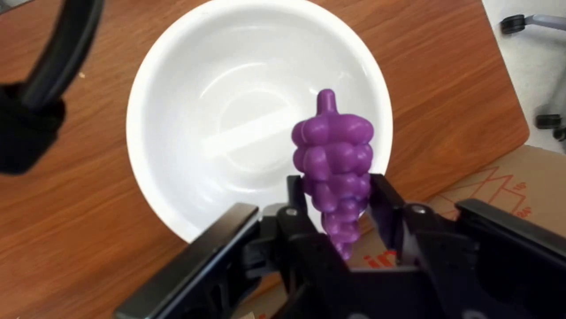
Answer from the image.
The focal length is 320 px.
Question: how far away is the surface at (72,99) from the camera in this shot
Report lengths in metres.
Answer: 0.293 metres

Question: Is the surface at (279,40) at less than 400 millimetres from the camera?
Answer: yes

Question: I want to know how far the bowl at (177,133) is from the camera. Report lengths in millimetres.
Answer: 285 millimetres

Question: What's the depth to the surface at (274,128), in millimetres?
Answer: 322 millimetres

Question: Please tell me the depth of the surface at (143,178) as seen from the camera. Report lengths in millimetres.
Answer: 241 millimetres

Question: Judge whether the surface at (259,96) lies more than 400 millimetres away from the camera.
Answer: no

